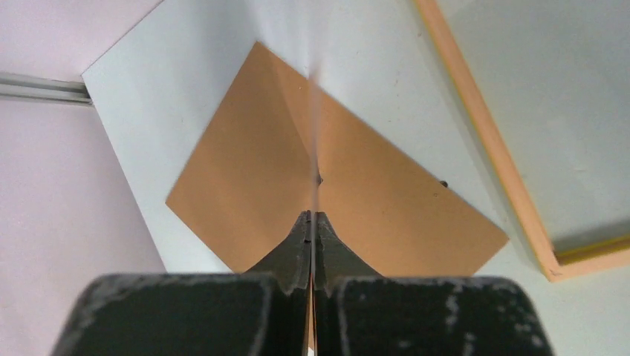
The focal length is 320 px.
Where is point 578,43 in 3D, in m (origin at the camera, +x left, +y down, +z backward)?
(-0.261, -0.135, -0.316)

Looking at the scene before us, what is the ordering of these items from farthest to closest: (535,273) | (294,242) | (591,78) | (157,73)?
1. (157,73)
2. (535,273)
3. (591,78)
4. (294,242)

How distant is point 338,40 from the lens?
1.313ft

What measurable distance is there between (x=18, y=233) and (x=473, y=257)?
0.597 meters

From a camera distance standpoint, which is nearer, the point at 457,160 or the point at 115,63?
the point at 457,160

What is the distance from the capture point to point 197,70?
47.8cm

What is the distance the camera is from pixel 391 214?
402 millimetres

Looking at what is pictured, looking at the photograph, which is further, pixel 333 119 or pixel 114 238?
pixel 114 238

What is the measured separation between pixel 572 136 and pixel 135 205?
67.3 centimetres

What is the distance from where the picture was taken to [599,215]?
329 mm

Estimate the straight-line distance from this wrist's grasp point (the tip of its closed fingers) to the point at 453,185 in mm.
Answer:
279

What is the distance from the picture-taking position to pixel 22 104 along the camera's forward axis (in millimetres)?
501

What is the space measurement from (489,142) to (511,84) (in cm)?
6.5

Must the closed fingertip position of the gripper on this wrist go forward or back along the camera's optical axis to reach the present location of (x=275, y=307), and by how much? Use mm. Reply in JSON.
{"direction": "back", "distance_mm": 108}

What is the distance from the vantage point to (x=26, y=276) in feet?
1.386

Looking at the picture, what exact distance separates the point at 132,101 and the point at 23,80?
6.27 inches

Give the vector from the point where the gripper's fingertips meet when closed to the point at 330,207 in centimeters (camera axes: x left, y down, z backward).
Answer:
(-1.9, 2.0, -28.1)

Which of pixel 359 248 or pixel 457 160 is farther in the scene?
pixel 359 248

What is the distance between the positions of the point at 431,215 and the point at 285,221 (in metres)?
0.197

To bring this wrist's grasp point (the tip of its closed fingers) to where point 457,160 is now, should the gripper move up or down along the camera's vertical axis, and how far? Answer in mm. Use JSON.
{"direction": "up", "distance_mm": 40}

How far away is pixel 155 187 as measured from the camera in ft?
1.772

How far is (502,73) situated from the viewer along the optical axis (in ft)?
1.121

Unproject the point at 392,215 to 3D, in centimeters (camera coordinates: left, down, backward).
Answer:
(-9.5, 4.7, -40.3)

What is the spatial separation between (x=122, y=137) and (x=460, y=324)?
2.079ft

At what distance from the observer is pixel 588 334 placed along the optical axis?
0.347 meters

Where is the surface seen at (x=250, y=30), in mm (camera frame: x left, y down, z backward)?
(92, -205, -439)

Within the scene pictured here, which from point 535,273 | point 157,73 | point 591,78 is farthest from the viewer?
point 157,73
